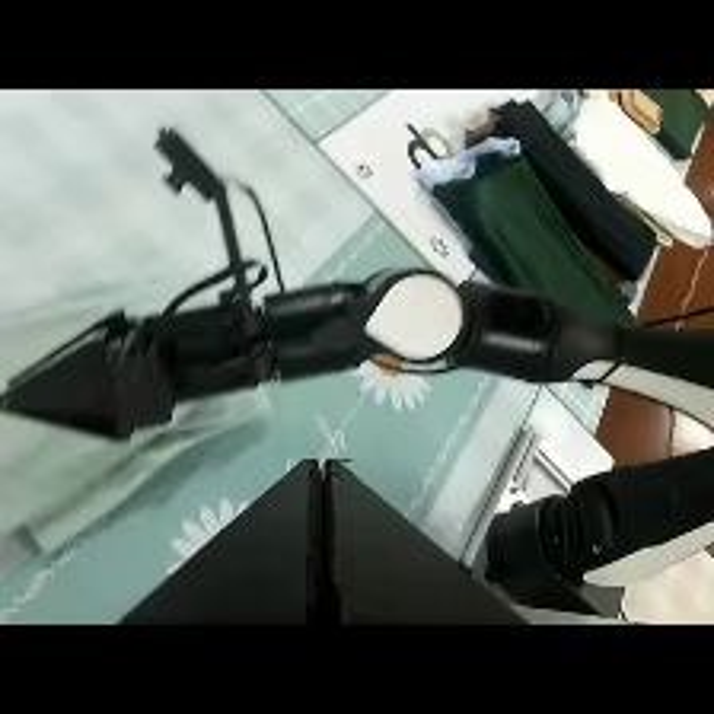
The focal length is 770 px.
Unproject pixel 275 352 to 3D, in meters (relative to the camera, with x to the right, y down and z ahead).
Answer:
(-0.037, -0.011, 0.499)

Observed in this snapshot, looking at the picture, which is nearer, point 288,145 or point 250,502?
point 250,502

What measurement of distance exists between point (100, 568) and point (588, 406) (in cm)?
70.3

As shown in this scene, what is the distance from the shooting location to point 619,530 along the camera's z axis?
67.7 cm

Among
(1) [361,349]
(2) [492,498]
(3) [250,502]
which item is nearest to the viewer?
(1) [361,349]

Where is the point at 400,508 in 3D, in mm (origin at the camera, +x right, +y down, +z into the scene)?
(69, 141, 779)

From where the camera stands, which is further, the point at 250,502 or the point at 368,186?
the point at 368,186

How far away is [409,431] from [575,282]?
1.438ft

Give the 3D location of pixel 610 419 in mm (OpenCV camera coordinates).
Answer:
(396, 71, 1090)

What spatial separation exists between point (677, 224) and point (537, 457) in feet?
2.263

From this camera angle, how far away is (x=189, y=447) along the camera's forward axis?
2.205 ft

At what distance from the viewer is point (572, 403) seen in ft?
3.359

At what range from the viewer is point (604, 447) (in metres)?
1.043

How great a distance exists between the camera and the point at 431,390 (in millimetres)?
882

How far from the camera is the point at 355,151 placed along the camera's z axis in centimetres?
100.9

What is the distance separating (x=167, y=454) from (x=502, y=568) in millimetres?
361

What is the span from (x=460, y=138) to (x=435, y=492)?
607 millimetres

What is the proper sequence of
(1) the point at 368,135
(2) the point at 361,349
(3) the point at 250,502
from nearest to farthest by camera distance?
(2) the point at 361,349 → (3) the point at 250,502 → (1) the point at 368,135

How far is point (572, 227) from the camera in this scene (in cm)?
120.6

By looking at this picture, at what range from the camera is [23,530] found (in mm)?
564

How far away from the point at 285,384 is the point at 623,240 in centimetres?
70.1

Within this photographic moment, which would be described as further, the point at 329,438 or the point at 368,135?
the point at 368,135

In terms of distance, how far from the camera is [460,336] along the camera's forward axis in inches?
19.89
